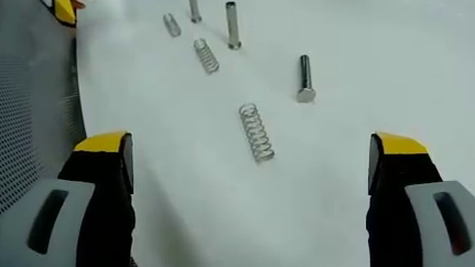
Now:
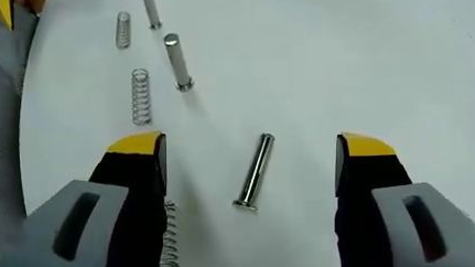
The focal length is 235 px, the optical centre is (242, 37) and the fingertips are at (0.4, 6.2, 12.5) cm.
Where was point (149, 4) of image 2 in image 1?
[192, 1]
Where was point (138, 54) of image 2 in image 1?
[191, 37]
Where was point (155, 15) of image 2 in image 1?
[196, 11]
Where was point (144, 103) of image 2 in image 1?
[211, 59]
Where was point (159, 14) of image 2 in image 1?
[195, 14]
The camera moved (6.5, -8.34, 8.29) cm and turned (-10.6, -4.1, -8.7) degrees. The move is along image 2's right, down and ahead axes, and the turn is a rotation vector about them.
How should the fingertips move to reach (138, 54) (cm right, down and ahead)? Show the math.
In image 1: (191, 37)
Lens distortion: too large to triangulate
Estimated depth ~ 22.7 cm
Right of the camera ~ -10.9 cm
Down from the camera ~ 1.8 cm
From the fingertips = (right, down, depth) - fingertips = (-10.9, 1.8, 22.7) - (0.4, 6.2, 12.5) = (-11.3, -4.4, 10.2) cm
If I closed now, would that point be between the fingertips? no
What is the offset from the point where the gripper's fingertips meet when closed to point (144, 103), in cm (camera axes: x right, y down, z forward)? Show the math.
In image 1: (211, 59)
Lens distortion: large, but it mostly cancels out here
With the camera's turn undone = (211, 59) rotated by (10.6, 4.1, 8.7) degrees = (228, 12)
Shift in y = 12 - 103 = -91 px
Pixels from centre = 12 - 37 = -25 px
Depth = (focal length * move down - pixels from centre * move ahead) / shift = (235 * (-8.34) - (-25) * 8.29) / (-91) = (-1959.9 - (-207.25)) / (-91) = -1752.65 / (-91) = 19.3 cm
Right of the camera ~ -8.8 cm
Down from the camera ~ 5.9 cm
From the fingertips = (right, down, depth) - fingertips = (-8.8, 5.9, 19.3) - (0.4, 6.2, 12.5) = (-9.2, -0.3, 6.8) cm
If I closed now, would that point be between the fingertips? no
